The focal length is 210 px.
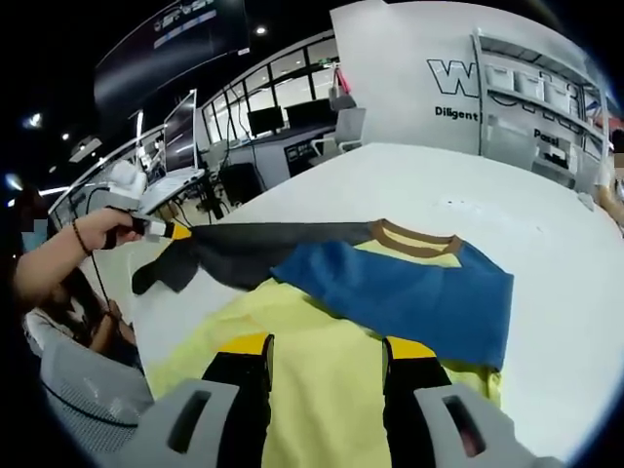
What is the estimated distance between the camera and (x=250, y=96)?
12.298 feet

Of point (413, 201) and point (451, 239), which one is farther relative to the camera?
point (413, 201)

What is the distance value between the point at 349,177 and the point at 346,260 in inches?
14.53

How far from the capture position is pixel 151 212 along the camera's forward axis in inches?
14.56

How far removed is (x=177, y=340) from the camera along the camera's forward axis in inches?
8.09

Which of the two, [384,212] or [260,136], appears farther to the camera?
[260,136]

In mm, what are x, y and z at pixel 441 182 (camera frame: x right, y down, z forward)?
(309, -163, 465)

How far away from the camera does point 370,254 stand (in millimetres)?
272

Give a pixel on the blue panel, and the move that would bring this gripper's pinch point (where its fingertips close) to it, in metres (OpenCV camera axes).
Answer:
[409, 292], offset (0.086, -0.001, 0.091)

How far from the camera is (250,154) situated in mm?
2172

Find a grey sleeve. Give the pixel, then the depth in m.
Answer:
(244, 255), 0.328 m

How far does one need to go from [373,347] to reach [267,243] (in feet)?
0.789

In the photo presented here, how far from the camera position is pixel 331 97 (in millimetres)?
2073

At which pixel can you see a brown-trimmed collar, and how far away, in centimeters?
(414,241), 29.2 centimeters

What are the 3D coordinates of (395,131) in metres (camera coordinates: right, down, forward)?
(0.907, -1.445, 2.230)

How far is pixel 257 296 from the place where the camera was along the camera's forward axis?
23.7cm

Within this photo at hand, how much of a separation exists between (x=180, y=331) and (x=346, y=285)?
0.786 ft

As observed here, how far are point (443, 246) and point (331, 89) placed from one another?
2587 millimetres

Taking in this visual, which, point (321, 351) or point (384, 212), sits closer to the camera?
point (321, 351)

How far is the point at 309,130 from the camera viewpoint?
214.3 cm
